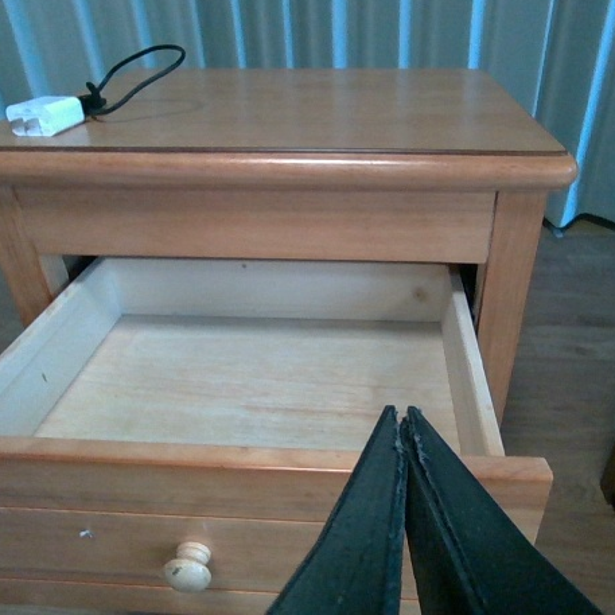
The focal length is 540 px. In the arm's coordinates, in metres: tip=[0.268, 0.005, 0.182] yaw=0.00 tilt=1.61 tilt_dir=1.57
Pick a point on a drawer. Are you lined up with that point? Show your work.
Drawer: pixel (237, 486)
Where the gripper would land if lowered vertically: below the picture
Offset right in the picture ≈ -0.068 m
Offset up in the picture ≈ 0.118 m
Picture right, in the arm's axes = (cos(yaw), sin(yaw)) = (cos(0.00), sin(0.00)) = (1.000, 0.000)
Picture up, in the arm's axes = (-sin(yaw), cos(yaw)) = (0.000, 1.000)
Move = offset right × picture right + offset up × picture up = -0.068 × (1.000, 0.000) + 0.118 × (0.000, 1.000) = (-0.068, 0.118) m
New position = tip + move = (0.268, 0.005) + (-0.068, 0.118) = (0.200, 0.123) m
Length of the move = √((-0.068)² + 0.118²) = 0.136 m
Lined up (within 0.02 m)? 0.136 ≥ 0.02, so no
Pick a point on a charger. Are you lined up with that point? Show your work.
Charger: pixel (45, 112)
Where the gripper would land if lowered vertically: below the picture
Offset right in the picture ≈ -0.246 m
Offset up in the picture ≈ 0.360 m
Picture right, in the arm's axes = (cos(yaw), sin(yaw)) = (cos(0.00), sin(0.00)) = (1.000, 0.000)
Picture up, in the arm's axes = (-sin(yaw), cos(yaw)) = (0.000, 1.000)
Move = offset right × picture right + offset up × picture up = -0.246 × (1.000, 0.000) + 0.360 × (0.000, 1.000) = (-0.246, 0.360) m
New position = tip + move = (0.268, 0.005) + (-0.246, 0.360) = (0.022, 0.365) m
Length of the move = √((-0.246)² + 0.360²) = 0.436 m
Lined up (within 0.02 m)? 0.436 ≥ 0.02, so no
